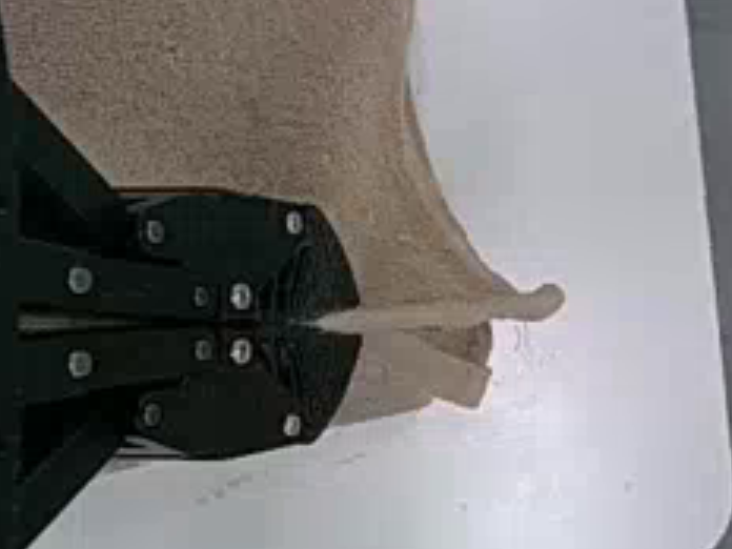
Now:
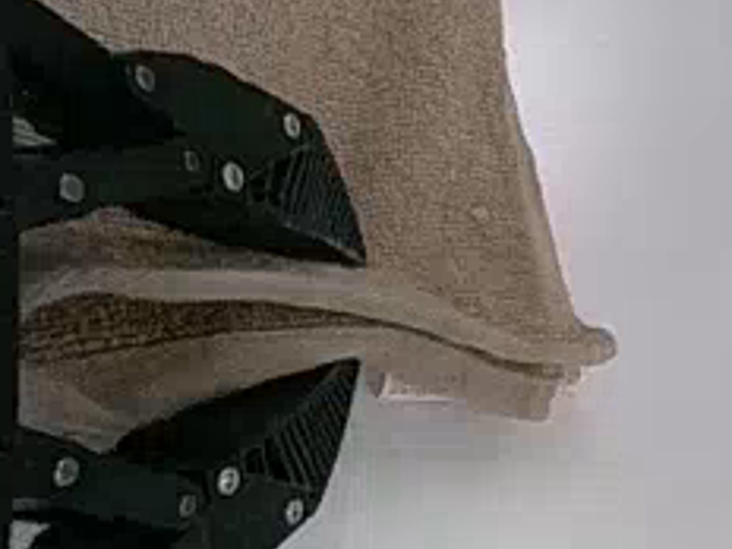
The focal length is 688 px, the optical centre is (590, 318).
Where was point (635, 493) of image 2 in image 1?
[480, 73]
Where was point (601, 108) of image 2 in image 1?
out of view
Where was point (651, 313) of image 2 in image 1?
out of view
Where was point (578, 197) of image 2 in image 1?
out of view
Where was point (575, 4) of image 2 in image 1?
out of view
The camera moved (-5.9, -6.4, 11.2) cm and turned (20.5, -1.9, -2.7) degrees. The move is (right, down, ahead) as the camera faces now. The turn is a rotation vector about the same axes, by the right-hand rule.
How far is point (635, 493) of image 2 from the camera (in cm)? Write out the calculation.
Same point in image 1: (480, 73)
Lens distortion: small
With the camera's turn undone = (480, 73) rotated by (-20.5, 1.9, 2.7) degrees = (515, 325)
Shift in y = 325 − 493 = -168 px
Pixels from centre = 325 − 318 = 7 px
Depth = (focal length × move down − pixels from centre × move ahead) / shift = (688 × (-6.4) − 7 × 11.2) / (-168) = (-4403.2 − 78.4) / (-168) = -4481.6 / (-168) = 26.7 cm
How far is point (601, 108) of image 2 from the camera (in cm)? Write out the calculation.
Same point in image 1: out of view, so can't triangulate
Depth ≈ 30.7 cm
